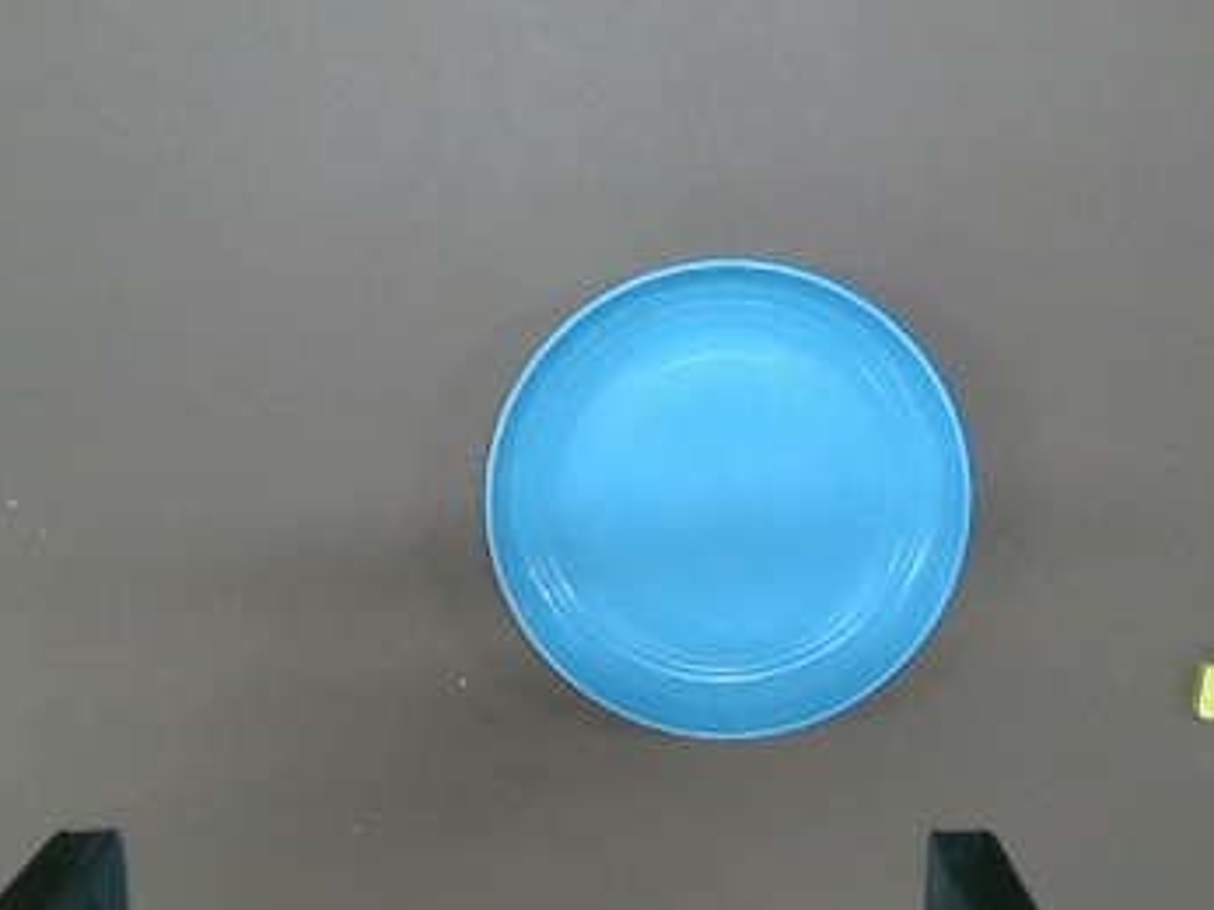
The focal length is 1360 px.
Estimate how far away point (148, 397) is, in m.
0.569
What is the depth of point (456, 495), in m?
0.574
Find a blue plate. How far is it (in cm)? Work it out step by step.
Location: (725, 463)
Edge pixels: (558, 670), (896, 331)
Span in the image = √((896 − 558)² + (670 − 331)²) = 479 px
Real span ≈ 19.6 cm
Distance = focal length × real span ÷ span in the image = 1360 × 19.6 ÷ 479 = 55.6 cm
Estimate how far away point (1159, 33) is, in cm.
56.0
